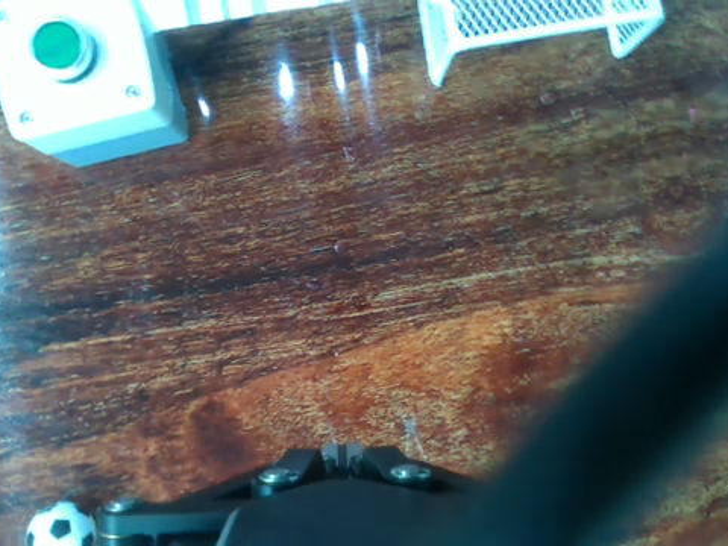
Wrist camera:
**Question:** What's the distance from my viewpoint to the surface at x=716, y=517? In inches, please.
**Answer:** 15.9 in

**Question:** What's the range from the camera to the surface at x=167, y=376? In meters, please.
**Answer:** 0.400 m

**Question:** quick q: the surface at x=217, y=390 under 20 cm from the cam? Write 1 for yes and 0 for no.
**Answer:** 0

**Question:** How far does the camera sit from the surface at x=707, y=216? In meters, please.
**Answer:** 0.412 m

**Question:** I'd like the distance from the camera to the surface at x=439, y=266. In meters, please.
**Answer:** 0.407 m

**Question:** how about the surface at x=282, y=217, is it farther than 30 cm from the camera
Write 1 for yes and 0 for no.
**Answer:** 1

